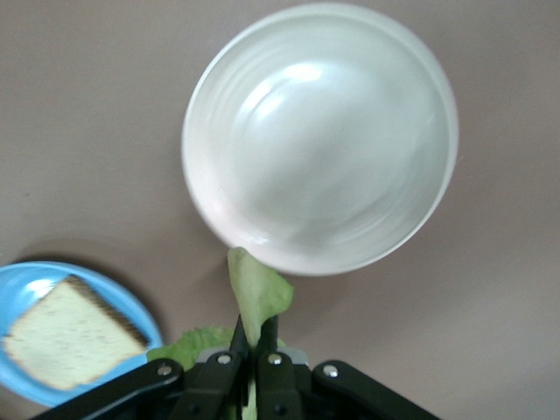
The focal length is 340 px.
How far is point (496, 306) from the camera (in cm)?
33.0
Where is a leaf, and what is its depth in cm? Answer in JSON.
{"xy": [259, 294], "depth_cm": 15.2}
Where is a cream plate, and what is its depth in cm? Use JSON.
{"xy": [320, 140], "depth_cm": 26.7}
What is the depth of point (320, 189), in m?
0.28
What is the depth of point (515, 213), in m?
0.29
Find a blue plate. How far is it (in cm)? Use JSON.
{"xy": [26, 284], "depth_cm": 32.5}
